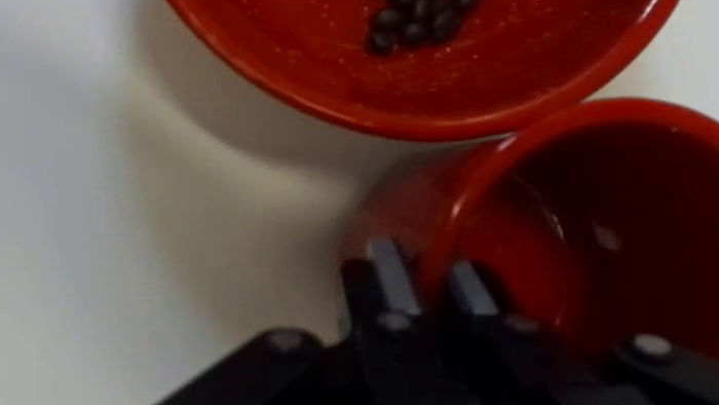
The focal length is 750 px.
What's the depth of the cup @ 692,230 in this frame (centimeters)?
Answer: Approx. 19.4 cm.
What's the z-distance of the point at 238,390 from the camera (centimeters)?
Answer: Approx. 10.9 cm.
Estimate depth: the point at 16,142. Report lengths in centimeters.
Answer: Approx. 21.7 cm.
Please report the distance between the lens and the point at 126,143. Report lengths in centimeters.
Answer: Approx. 22.5 cm.
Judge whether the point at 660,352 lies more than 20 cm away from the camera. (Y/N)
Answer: N.
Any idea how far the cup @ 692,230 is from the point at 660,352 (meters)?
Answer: Approx. 0.078 m.
